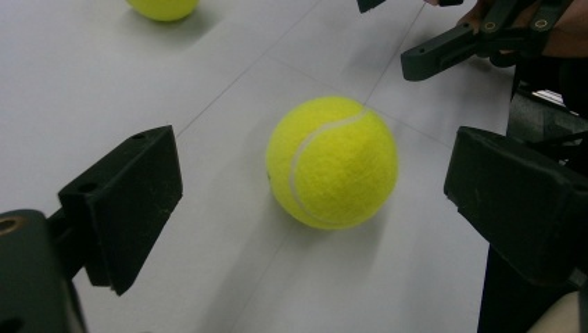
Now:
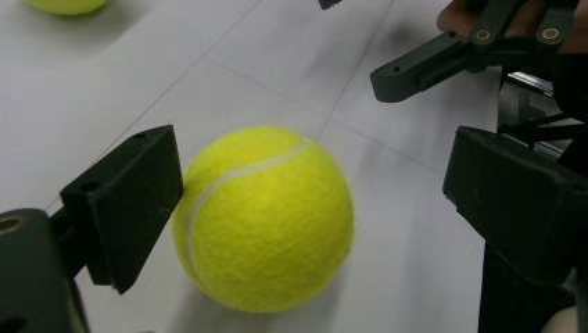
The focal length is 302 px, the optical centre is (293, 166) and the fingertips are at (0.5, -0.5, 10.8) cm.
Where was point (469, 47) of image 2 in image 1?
[479, 36]
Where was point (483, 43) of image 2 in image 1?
[489, 31]
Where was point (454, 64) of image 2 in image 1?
[467, 48]
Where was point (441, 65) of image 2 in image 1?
[457, 49]
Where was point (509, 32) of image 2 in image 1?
[512, 27]
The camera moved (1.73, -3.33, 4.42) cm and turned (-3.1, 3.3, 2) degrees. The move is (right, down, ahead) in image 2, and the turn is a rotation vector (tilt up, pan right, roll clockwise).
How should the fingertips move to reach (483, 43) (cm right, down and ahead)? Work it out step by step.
In image 1: (489, 31)
Lens distortion: small, but the shift is too small to rely on once the turn is undone
Depth by eye ~ 12.9 cm
Right of the camera = (x - centre x) * depth / focal length = (483 - 293) * 12.9 / 302 = 8.1 cm
Down from the camera = (y - centre y) * depth / focal length = (43 - 166) * 12.9 / 302 = -5.3 cm
Offset = (right, down, depth) - fingertips = (8.1, -5.3, 12.9) - (0.5, -0.5, 10.8) = (7.6, -4.8, 2.1) cm
Would the fingertips close on that exact spot? no
